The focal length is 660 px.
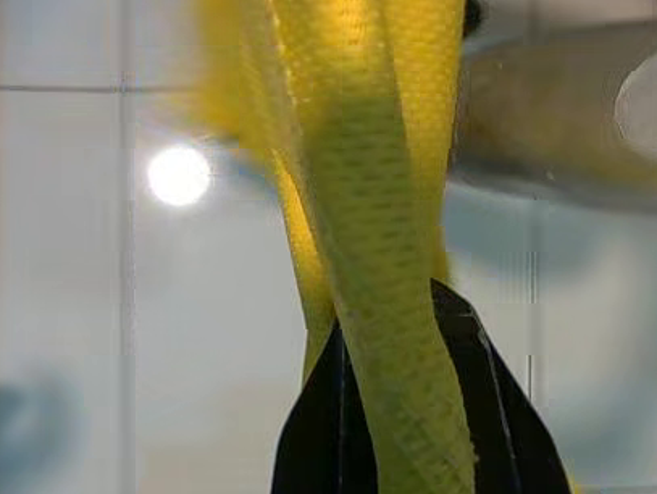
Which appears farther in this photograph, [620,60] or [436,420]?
[620,60]

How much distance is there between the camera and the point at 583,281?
83.3 cm

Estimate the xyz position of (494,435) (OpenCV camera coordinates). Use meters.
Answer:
(0.017, 0.019, 0.065)

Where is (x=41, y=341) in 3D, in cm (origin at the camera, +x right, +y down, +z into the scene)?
(-36.1, 11.8, 83.4)

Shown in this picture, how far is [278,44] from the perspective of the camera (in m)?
0.062

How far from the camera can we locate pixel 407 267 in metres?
0.063

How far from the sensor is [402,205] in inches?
2.45

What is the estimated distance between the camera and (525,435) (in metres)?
0.067

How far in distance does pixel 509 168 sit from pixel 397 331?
0.860ft

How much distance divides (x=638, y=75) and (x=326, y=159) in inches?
8.36

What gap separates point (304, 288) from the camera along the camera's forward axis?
0.098 metres

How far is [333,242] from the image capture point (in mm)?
62

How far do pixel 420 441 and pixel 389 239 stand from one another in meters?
0.019

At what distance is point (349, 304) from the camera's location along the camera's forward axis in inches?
2.50

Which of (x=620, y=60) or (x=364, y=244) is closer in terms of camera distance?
(x=364, y=244)

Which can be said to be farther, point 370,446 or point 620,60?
point 620,60

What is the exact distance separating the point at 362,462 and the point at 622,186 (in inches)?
8.73

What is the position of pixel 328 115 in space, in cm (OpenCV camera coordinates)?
(0.0, -1.2, 6.0)

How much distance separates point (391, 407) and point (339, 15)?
0.037m

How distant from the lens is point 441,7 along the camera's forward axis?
0.289 feet

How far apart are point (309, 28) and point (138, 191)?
0.798 meters
